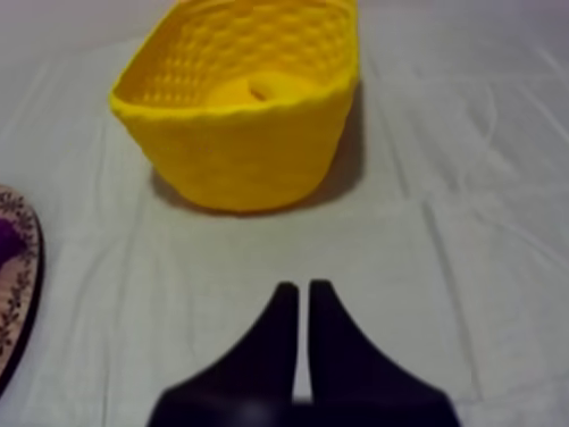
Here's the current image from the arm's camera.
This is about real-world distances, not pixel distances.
How far is it from pixel x=162, y=24 over to pixel x=452, y=193? No need to be exact. Tell me briefly.
A string stretched from pixel x=162, y=24 to pixel x=452, y=193 would measure 29cm.
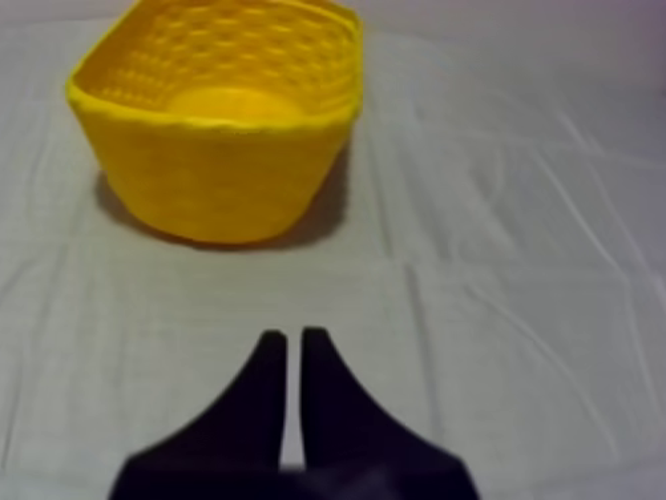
How far is it from pixel x=630, y=395 over to pixel x=246, y=214? No need to be exact. Tell me briefly.
A string stretched from pixel x=630, y=395 to pixel x=246, y=214 would measure 29cm.
